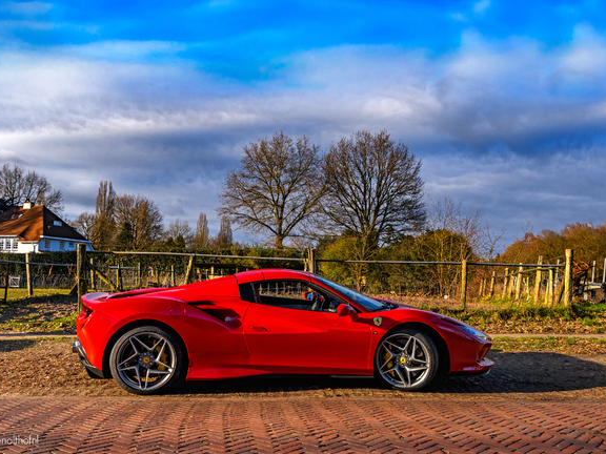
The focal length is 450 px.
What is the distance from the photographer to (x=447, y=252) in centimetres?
1758

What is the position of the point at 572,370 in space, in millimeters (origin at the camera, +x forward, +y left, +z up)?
(6389, -3802, -2023)

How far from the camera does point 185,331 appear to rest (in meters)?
4.71

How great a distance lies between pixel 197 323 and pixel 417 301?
8.42 m

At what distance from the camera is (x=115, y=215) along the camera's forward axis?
53555 millimetres

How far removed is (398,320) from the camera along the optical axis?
503 cm

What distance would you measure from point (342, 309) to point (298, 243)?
28.1 metres

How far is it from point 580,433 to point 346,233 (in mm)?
28449

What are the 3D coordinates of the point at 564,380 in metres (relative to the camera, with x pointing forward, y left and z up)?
(5.84, -3.36, -1.98)

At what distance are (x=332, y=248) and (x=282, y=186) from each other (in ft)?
32.2

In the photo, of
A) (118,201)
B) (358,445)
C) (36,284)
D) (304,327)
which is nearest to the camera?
(358,445)

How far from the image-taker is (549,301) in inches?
478

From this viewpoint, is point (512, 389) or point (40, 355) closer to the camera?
point (512, 389)

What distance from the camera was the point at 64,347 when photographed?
747 centimetres

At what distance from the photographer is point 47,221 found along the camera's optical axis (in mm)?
52666

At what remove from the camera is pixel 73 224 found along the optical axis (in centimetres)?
6076

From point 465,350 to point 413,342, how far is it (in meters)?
0.59

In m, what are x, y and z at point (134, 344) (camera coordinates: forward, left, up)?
(4.73, 1.75, -1.22)

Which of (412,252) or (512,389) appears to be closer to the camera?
(512,389)

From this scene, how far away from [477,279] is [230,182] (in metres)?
20.9

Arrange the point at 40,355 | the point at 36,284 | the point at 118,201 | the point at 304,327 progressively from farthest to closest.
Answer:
the point at 118,201 > the point at 36,284 > the point at 40,355 > the point at 304,327

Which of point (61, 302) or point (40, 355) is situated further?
point (61, 302)

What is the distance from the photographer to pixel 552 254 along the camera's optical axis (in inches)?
1455
